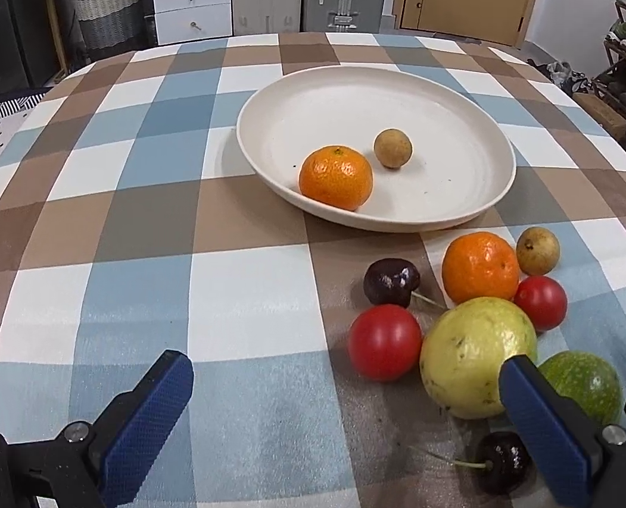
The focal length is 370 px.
lens-to-worktop seen at (117, 257) distance = 0.22 metres
3D dist the spot at pixel (615, 188) to the cream plate seen at (450, 114) = 0.21 metres
est. distance the small brown fruit seen at (394, 148) to the worktop seen at (117, 257) = 0.21 metres
estimated depth of the cream plate seen at (450, 114) = 0.32 metres
estimated 3D distance, the spot at pixel (156, 40) to the spot at pixel (550, 153) = 2.04 metres
